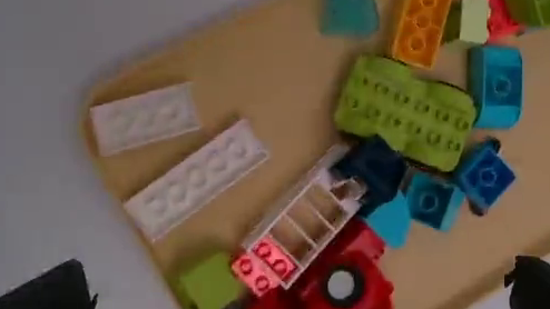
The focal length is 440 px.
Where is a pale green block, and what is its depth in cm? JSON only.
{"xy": [467, 21], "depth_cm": 31.3}
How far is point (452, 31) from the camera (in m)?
0.320
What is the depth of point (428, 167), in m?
0.323
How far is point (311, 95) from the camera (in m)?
0.321
